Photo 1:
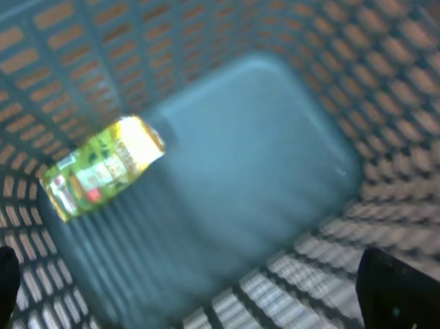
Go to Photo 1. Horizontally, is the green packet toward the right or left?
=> Left.
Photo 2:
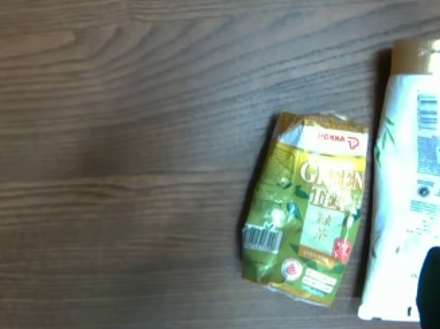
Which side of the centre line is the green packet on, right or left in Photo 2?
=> Right.
